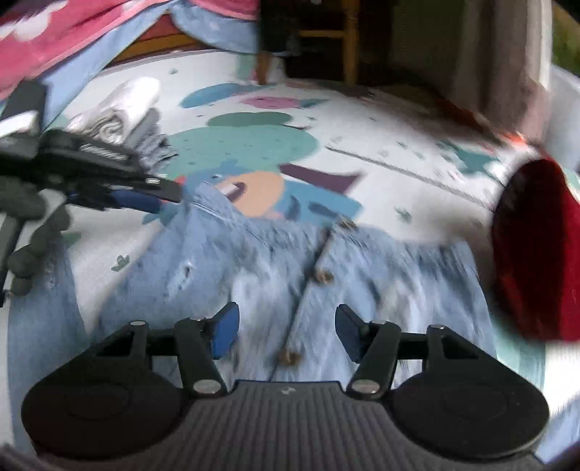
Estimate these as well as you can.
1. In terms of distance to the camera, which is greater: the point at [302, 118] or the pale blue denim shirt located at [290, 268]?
the point at [302, 118]
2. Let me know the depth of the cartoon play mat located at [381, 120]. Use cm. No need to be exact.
approximately 53 cm
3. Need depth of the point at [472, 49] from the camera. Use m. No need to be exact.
approximately 0.45 m
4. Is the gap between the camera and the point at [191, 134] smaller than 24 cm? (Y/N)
N
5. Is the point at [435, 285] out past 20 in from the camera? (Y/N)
N
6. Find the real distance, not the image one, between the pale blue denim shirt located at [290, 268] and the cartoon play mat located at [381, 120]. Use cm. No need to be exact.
approximately 48 cm
